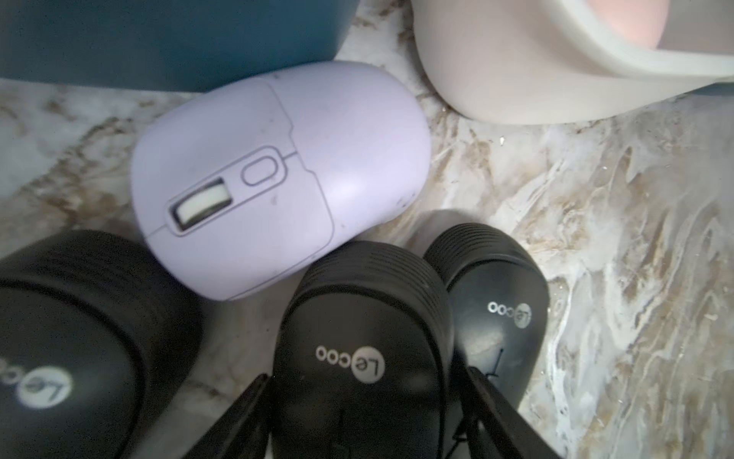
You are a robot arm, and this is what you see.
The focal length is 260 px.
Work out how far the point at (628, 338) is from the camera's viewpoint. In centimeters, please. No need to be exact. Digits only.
16
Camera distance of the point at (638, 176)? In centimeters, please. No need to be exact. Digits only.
16
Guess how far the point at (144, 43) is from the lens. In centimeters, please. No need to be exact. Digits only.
7
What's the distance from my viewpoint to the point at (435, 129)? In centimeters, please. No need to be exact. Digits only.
12
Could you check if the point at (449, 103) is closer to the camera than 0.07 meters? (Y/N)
N
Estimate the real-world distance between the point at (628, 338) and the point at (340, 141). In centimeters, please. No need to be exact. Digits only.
21
